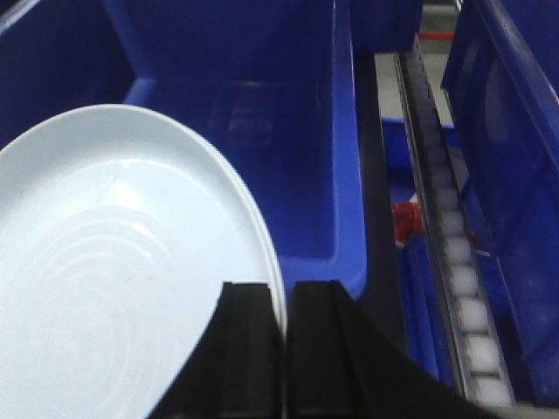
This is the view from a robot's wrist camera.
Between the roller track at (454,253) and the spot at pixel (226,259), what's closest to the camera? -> spot at pixel (226,259)
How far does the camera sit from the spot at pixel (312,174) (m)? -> 0.531
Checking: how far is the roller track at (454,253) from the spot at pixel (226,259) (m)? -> 0.375
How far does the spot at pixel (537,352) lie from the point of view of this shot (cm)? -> 34.2
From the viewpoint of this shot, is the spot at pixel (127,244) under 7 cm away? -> no
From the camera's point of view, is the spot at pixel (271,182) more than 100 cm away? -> no
